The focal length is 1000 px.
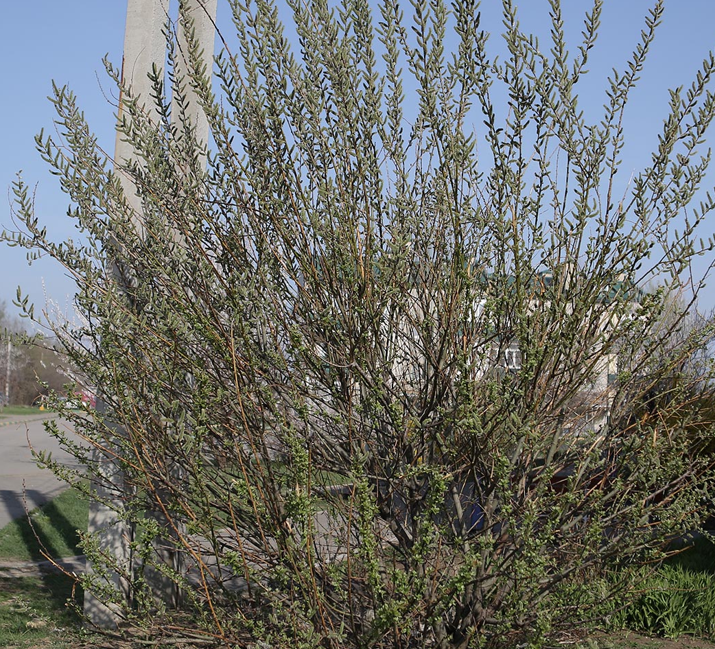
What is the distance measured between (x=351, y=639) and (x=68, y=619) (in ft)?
11.1

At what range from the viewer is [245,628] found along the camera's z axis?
204 inches

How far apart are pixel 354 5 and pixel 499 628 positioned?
3250 mm

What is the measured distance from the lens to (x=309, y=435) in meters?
5.12

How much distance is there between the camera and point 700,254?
5.13 m

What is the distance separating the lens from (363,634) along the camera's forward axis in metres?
4.90

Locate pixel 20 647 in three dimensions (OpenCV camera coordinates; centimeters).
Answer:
(-224, 215, 676)

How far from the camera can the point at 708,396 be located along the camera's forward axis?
21.0 feet

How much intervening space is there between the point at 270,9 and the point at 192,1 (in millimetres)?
2526

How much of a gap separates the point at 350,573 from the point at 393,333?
1.24 m

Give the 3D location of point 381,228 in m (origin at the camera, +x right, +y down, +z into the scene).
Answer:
(0.12, -0.49, 5.06)

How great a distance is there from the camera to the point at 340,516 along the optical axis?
5.00 metres

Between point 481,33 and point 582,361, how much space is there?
5.68ft

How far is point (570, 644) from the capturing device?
570 cm

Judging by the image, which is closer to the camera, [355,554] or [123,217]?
[355,554]

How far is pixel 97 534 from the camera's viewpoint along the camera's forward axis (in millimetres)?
5611

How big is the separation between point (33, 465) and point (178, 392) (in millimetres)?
18697

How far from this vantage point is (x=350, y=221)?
4879 mm

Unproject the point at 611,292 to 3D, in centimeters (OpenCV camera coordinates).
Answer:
(133, -17, 516)
